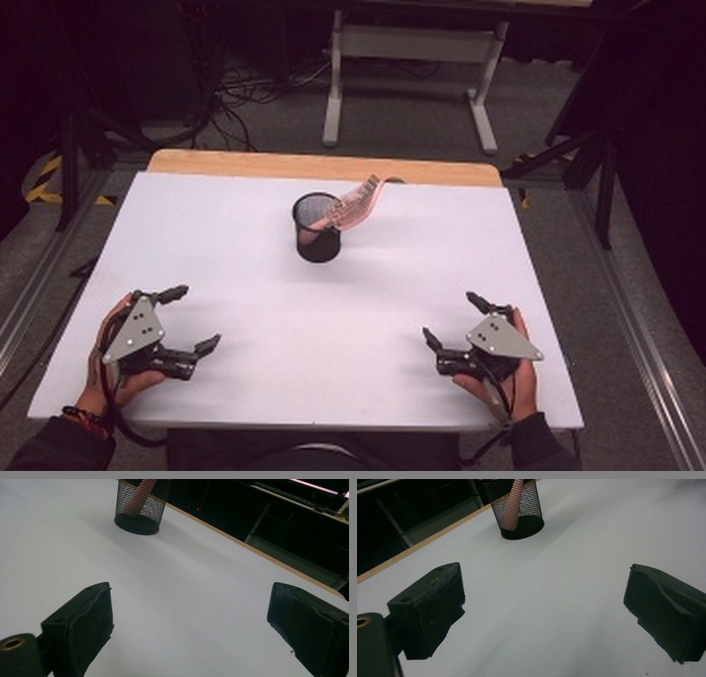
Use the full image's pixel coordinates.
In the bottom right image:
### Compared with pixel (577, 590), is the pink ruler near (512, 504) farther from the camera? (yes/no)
yes

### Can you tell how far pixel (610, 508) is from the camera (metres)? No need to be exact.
0.33 metres

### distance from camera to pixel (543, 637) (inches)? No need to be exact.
6 inches

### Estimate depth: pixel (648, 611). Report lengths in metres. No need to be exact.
0.08 metres

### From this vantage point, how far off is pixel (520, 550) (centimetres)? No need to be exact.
28 centimetres

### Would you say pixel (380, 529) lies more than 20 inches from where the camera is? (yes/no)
yes

